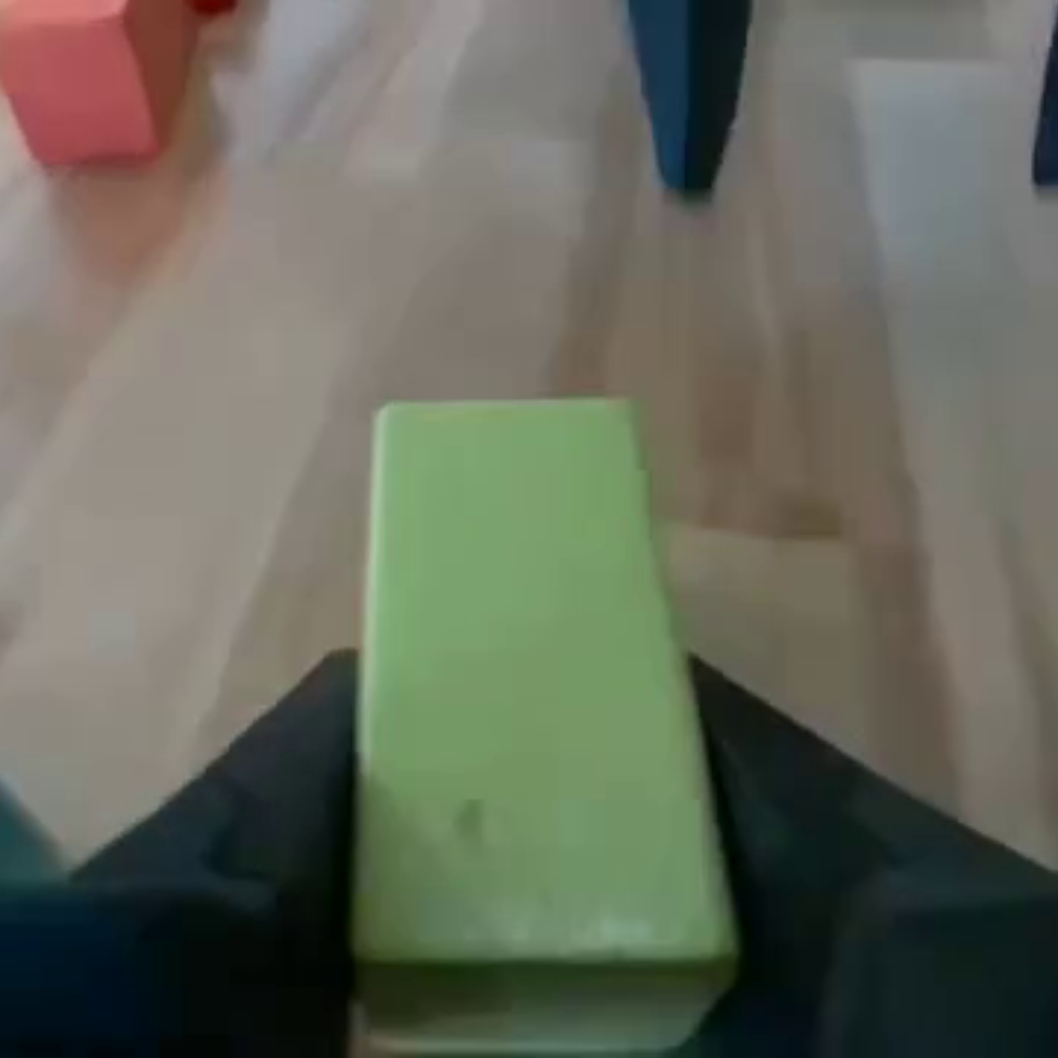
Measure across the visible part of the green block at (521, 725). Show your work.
True size ≈ 2.9 cm
Edge pixels: (362, 725), (697, 725)
Size in the image = 697 − 362 = 335 px
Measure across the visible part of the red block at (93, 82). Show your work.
True size ≈ 4.2 cm
Edge pixels: (1, 82), (183, 82)
Size in the image = 183 − 1 = 182 px
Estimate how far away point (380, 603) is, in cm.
9.1
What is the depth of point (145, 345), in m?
0.171
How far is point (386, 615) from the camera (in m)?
0.091
